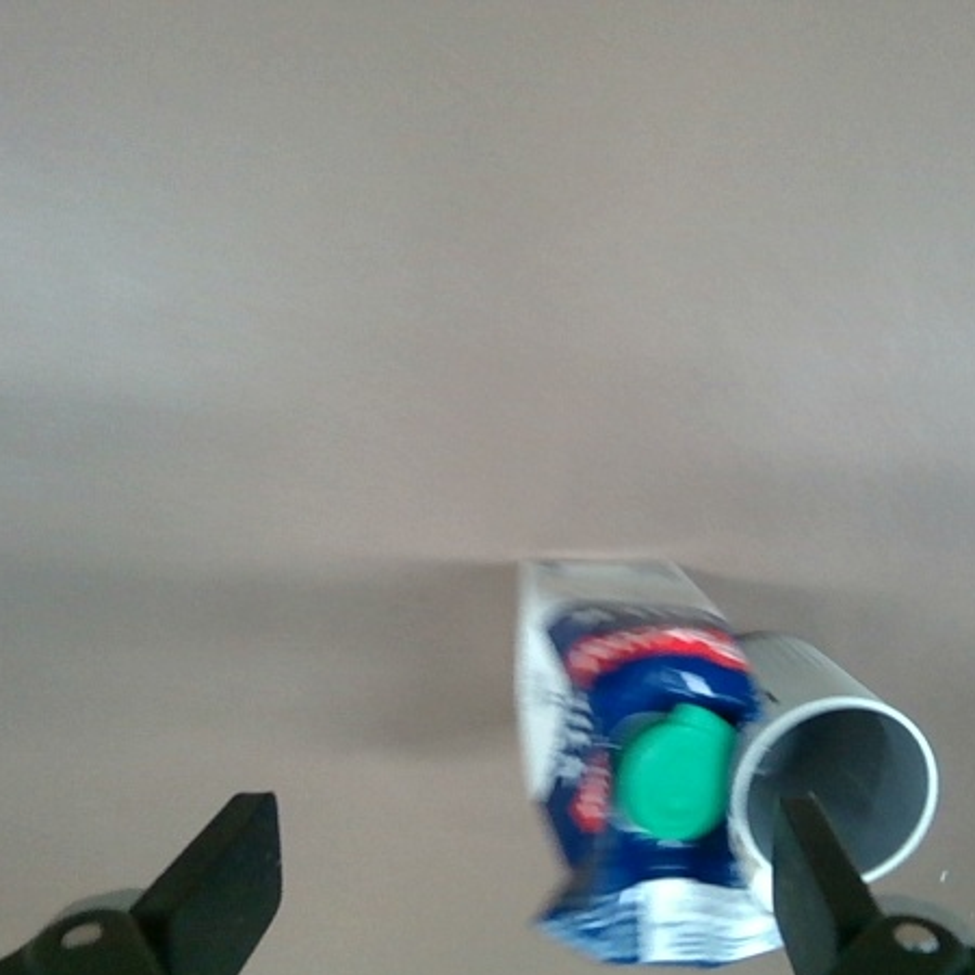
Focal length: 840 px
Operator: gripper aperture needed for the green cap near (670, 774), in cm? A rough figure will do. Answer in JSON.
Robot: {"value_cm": 3}
